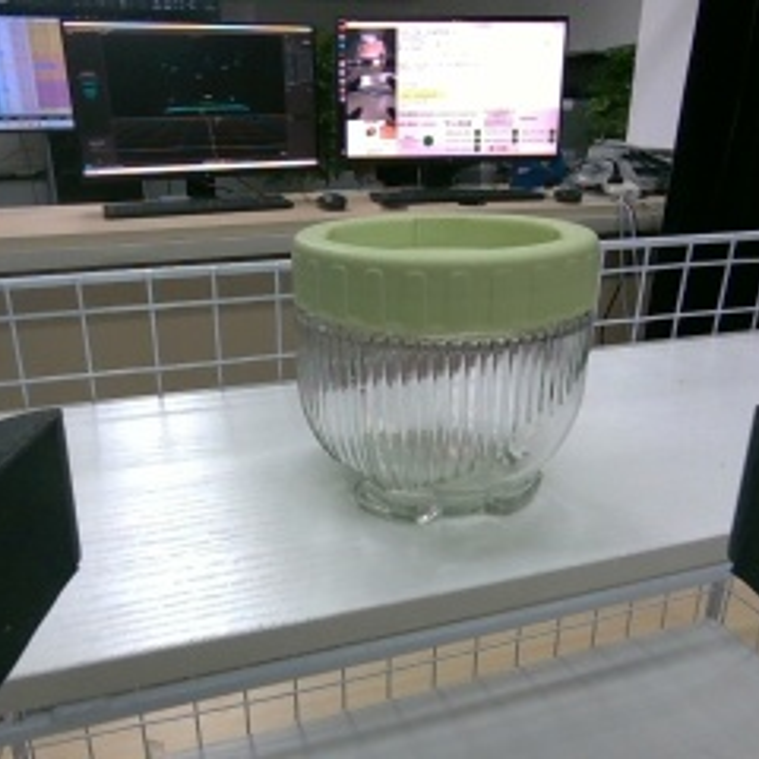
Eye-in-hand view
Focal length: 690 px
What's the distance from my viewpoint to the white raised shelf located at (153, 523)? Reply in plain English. Depth: 186mm.
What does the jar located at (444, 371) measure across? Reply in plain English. That'd be about 72mm.
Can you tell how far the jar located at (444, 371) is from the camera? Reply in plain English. The camera is 157mm from the jar located at (444, 371).
